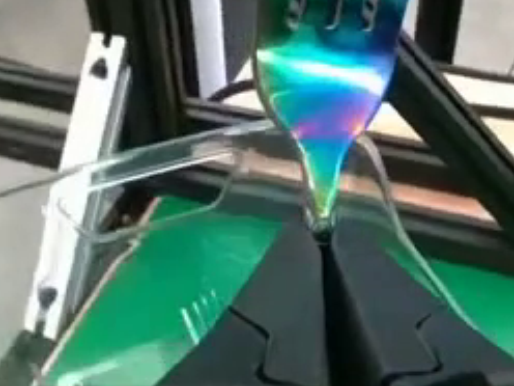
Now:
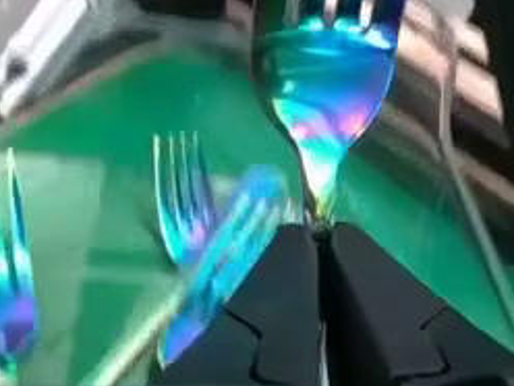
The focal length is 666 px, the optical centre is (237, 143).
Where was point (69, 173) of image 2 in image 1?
[125, 367]
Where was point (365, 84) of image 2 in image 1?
moved
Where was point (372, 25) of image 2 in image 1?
moved
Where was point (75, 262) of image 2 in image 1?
out of view
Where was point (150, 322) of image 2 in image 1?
out of view
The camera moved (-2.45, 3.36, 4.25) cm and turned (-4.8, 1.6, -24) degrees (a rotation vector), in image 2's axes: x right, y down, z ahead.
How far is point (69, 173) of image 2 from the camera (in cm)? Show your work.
Match in image 1: (125, 367)
Lens distortion: small
Corrected for the turn = (125, 367) rotated by (4.8, -1.6, 24) degrees = (40, 242)
Parallax in y = 242 - 173 = 69 px
Pixels from centre = 242 - 143 = 99 px
Depth = (focal length · move down - pixels from centre · move ahead) / parallax = (666 · 3.36 - 99 · 4.25) / 69 = (2237.76 - 420.75) / 69 = 1817.01 / 69 = 26.3 cm
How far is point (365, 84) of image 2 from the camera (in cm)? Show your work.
Match in image 1: it moved, so can't triangulate
Depth ≈ 11.2 cm
